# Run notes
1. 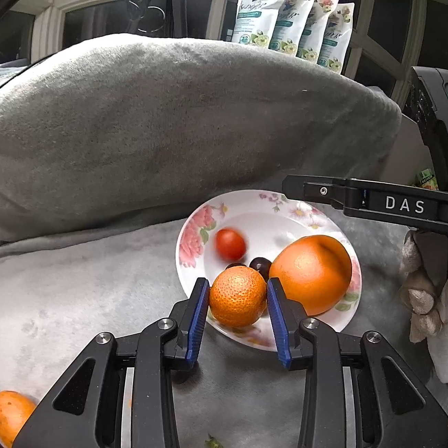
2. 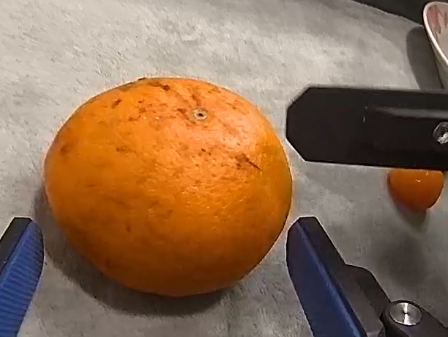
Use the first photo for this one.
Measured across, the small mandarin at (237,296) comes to 4 centimeters.
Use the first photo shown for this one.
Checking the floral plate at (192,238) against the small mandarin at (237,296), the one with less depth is the small mandarin.
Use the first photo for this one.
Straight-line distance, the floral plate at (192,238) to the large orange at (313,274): 11 centimeters.
